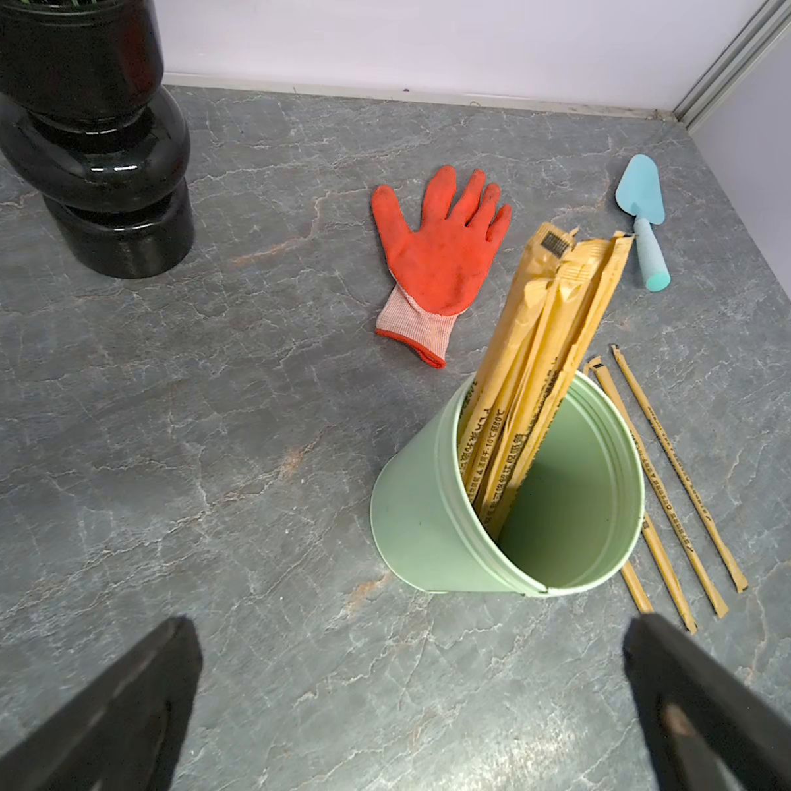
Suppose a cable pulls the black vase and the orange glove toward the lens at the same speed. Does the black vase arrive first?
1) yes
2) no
1
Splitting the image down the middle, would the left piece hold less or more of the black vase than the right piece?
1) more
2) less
1
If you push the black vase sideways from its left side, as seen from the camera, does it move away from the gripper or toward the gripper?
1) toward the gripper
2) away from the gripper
1
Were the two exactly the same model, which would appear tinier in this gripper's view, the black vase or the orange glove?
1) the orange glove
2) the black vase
1
